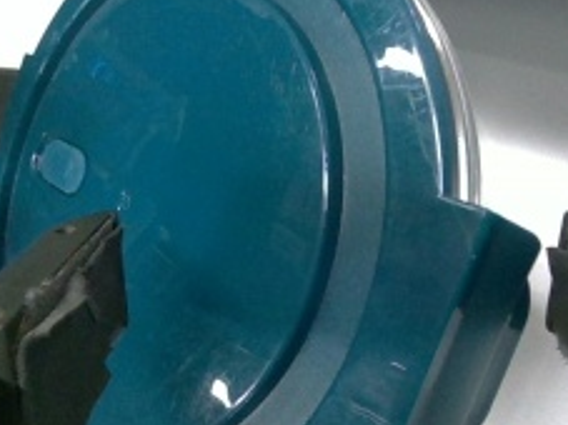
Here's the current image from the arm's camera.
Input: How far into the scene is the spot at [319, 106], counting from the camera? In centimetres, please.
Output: 9.5 cm
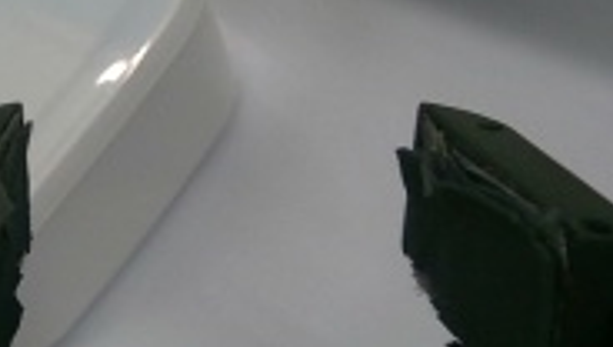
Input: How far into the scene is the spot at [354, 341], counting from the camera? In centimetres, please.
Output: 18.9 cm
